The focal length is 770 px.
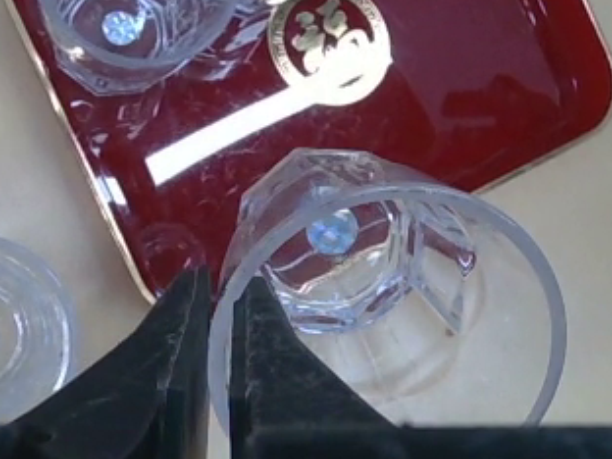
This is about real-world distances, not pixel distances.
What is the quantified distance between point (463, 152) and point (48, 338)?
191mm

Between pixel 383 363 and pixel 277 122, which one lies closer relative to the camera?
pixel 383 363

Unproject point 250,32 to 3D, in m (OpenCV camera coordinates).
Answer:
(-0.023, -0.080, 0.310)

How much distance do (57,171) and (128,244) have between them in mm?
38

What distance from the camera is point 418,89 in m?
0.34

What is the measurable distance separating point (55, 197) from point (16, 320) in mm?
47

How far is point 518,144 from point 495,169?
0.02 m

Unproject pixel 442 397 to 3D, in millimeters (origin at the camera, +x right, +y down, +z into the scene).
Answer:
(40, 49, 231)

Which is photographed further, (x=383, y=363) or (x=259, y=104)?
(x=259, y=104)

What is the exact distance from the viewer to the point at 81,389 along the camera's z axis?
0.09 m

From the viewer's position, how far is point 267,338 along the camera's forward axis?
0.11 meters

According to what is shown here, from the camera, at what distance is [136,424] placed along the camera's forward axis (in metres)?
0.08

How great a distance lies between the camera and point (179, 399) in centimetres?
8.7

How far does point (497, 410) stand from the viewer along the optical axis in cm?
23.9

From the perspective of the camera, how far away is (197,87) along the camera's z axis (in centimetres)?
29.9

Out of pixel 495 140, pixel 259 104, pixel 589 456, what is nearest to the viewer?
pixel 589 456

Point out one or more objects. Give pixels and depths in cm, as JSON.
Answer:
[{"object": "tray", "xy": [485, 57], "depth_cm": 35.1}]

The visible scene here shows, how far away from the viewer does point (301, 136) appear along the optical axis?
12.38 inches
